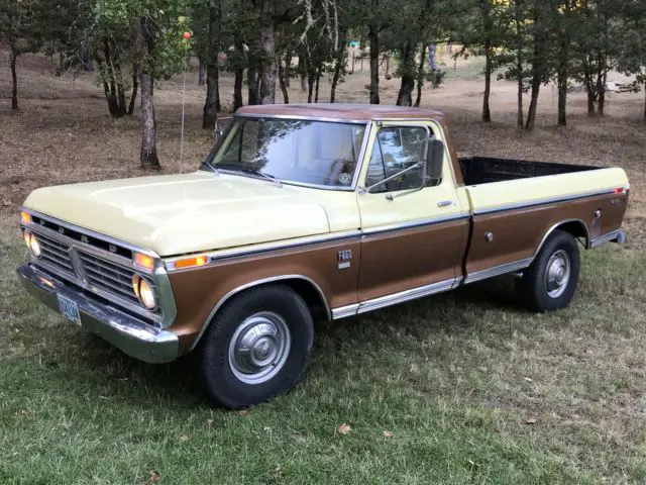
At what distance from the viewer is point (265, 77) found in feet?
52.0

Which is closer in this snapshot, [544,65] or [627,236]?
[627,236]

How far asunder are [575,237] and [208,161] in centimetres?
388

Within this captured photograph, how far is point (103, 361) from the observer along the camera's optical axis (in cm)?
470

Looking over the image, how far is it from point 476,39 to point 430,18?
9.76 ft

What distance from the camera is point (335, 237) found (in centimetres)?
430

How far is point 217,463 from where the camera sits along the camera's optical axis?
3.46 meters

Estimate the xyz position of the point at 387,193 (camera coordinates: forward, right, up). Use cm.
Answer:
(469, 48, 36)

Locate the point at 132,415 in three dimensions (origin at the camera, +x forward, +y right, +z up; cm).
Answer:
(390, -117, -107)

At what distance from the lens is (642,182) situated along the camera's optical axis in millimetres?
14570

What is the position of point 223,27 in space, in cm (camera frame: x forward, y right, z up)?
(1977, -311, 671)

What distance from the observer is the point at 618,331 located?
571cm

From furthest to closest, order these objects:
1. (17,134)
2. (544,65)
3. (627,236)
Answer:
1. (544,65)
2. (17,134)
3. (627,236)

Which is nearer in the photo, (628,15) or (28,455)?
(28,455)

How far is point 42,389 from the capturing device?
4184 millimetres

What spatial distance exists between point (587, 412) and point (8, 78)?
109ft

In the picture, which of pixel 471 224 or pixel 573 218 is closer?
pixel 471 224

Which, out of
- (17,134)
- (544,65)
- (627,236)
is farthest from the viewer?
(544,65)

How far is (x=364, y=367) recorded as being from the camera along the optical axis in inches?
189

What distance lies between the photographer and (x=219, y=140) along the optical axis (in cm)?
546

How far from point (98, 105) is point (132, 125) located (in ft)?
24.2

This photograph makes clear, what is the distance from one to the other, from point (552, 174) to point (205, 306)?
15.2 ft

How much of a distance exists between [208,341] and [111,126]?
61.9 feet
